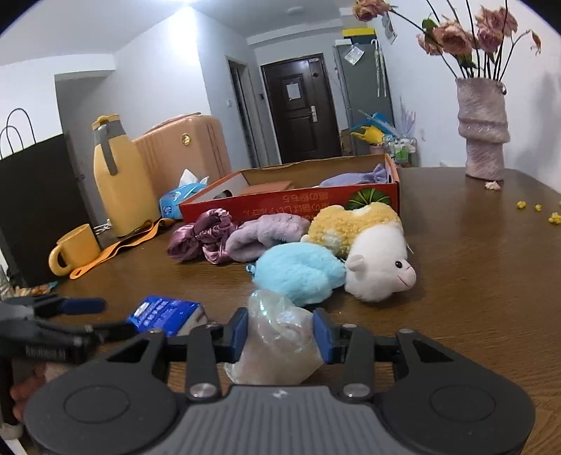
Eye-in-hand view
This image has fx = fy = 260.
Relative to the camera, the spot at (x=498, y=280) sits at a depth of 18.9 centimeters.
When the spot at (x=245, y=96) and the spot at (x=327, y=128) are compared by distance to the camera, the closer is the spot at (x=245, y=96).
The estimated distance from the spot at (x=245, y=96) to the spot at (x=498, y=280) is 424.8 centimeters.
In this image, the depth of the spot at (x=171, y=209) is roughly 54.6 centimeters.
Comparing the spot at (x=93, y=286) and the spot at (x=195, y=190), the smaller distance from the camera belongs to the spot at (x=93, y=286).
